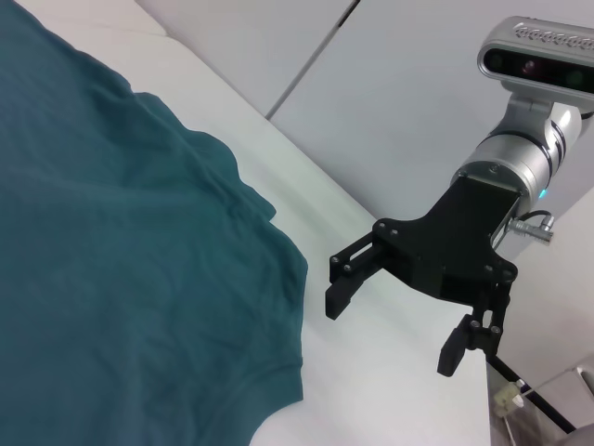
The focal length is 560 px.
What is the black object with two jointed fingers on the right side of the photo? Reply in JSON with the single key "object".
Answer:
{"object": "robot gripper"}
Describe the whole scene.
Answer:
A dark teal cloth with a few wrinkles is spread over a white surface on the left. On the right, a silver and black robot arm with a camera-like bar mounted on it reaches in with its gripper open. Behind them is a plain pale panel, with some cables and fittings at the lower right.
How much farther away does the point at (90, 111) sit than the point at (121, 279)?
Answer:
12.9 centimetres
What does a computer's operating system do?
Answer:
It manages the computer's hardware and lets other programs run on it.
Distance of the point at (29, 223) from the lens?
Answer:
31.8 centimetres
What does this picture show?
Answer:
A robot arm with a black two-fingered gripper is over a white surface, next to a large piece of dark teal fabric.
